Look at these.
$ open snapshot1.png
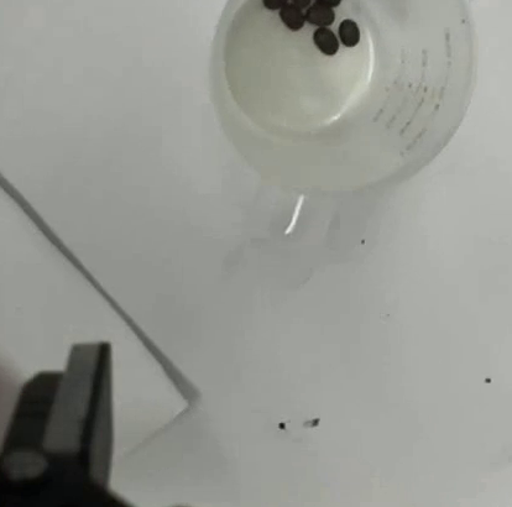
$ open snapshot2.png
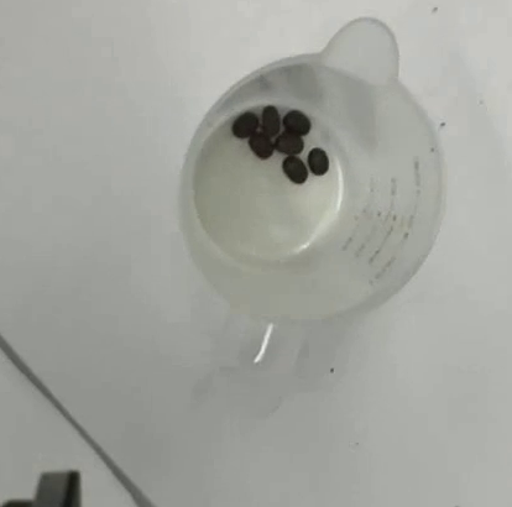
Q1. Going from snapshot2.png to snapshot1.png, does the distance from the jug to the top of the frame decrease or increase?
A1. decrease

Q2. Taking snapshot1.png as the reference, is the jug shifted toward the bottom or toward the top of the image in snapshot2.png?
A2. toward the bottom

